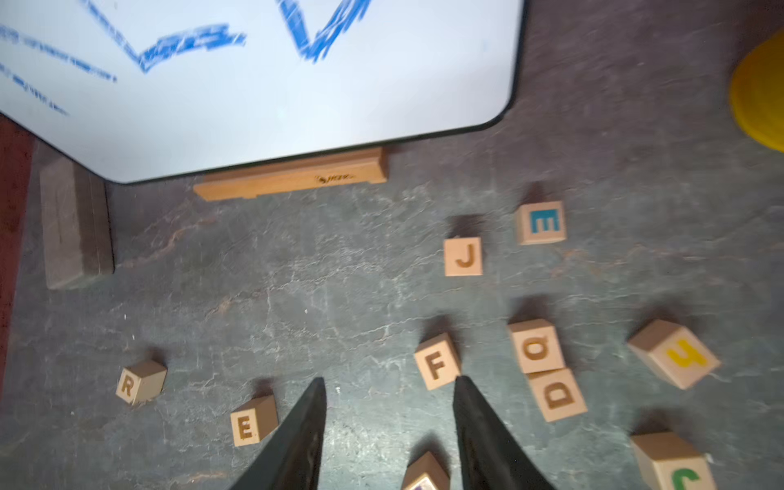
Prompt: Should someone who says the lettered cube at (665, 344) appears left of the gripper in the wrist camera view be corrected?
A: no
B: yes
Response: B

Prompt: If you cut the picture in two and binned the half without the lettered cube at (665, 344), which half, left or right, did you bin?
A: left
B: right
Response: A

